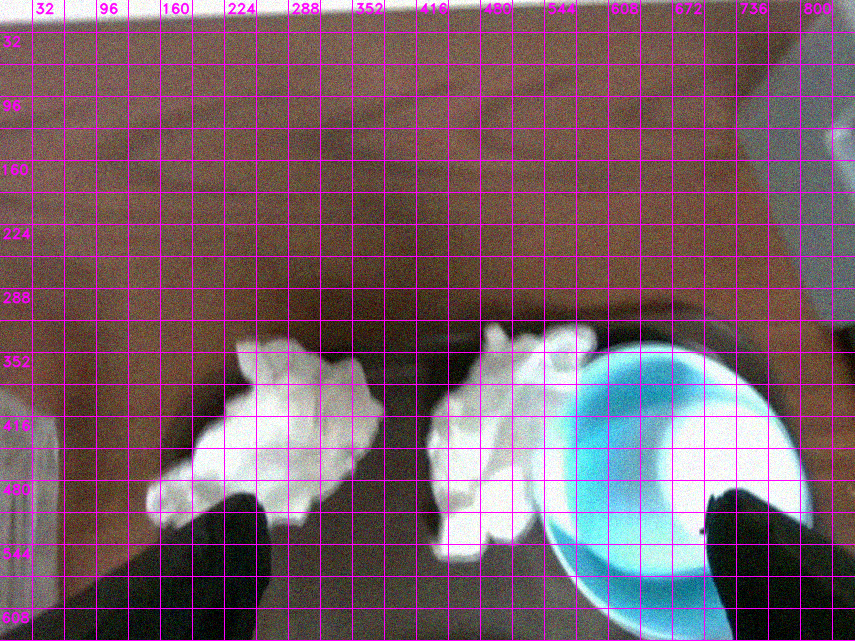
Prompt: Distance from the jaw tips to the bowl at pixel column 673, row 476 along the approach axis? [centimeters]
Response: 9.0 centimeters ahead.

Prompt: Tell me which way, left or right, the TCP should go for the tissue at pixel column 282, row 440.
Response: That's left.

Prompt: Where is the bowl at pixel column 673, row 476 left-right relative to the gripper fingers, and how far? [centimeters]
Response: That's 6.7 centimeters right.

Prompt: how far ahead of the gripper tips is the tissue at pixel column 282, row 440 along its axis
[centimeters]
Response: Approx. 12.0 centimeters.

